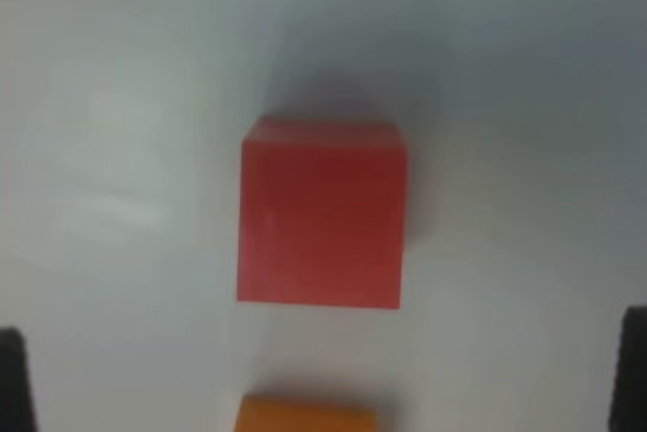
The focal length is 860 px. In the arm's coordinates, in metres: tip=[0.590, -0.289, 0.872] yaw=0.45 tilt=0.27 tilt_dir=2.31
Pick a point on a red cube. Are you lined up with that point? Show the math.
Red cube: pixel (322, 183)
Where the gripper would land: (328, 223)
Offset right in the picture ≈ -0.001 m
Offset up in the picture ≈ 0.009 m
Picture right, in the arm's axes = (cos(yaw), sin(yaw)) = (cos(0.45), sin(0.45)) = (0.900, 0.435)
Picture up, in the arm's axes = (-sin(yaw), cos(yaw)) = (-0.435, 0.900)
Move = offset right × picture right + offset up × picture up = -0.001 × (0.900, 0.435) + 0.009 × (-0.435, 0.900) = (-0.005, 0.008) m
New position = tip + move = (0.590, -0.289) + (-0.005, 0.008) = (0.585, -0.281) m
Distance to move = √((-0.005)² + 0.008²) = 0.009 m
Lined up (within 0.02 m)? 0.009 < 0.02, so yes
